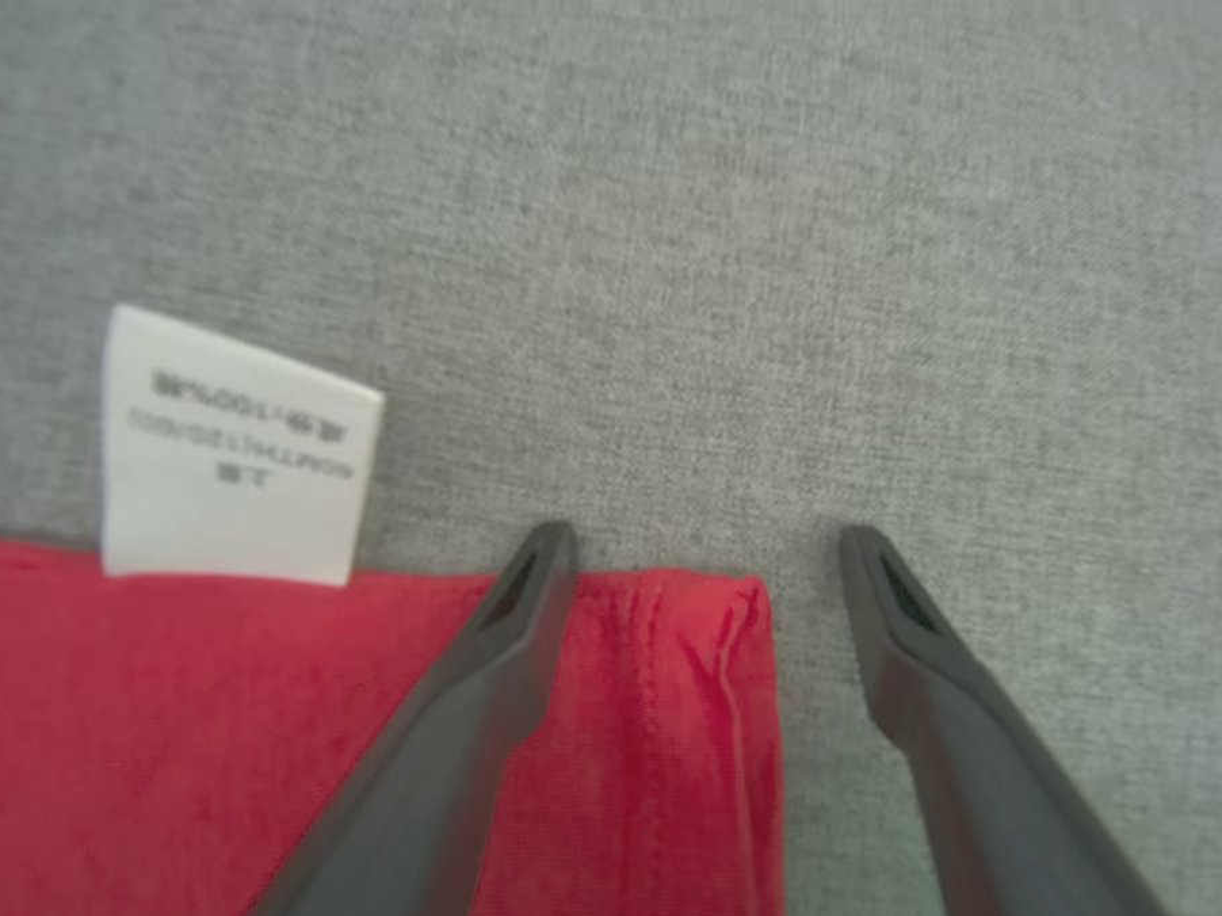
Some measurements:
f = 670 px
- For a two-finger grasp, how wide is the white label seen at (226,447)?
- 1.1 in
